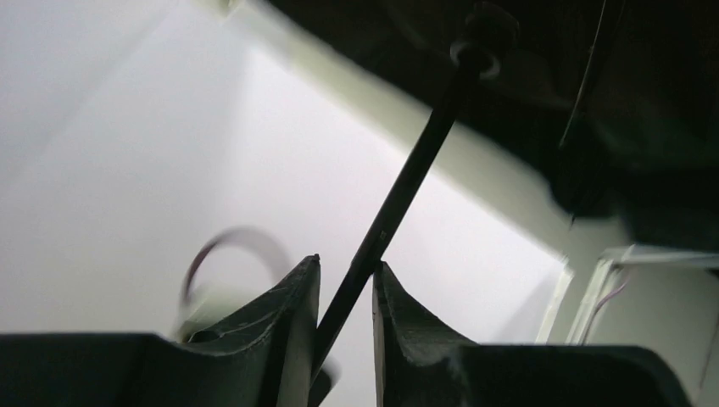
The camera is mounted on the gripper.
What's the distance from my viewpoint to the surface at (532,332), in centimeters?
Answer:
76.0 cm
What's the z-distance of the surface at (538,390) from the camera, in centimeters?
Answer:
3.1 cm
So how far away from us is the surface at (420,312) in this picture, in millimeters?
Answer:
91 mm
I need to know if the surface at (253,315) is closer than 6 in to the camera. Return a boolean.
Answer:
true
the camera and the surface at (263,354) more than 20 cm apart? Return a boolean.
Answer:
false
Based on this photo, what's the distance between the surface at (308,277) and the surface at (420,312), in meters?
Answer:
0.043 m
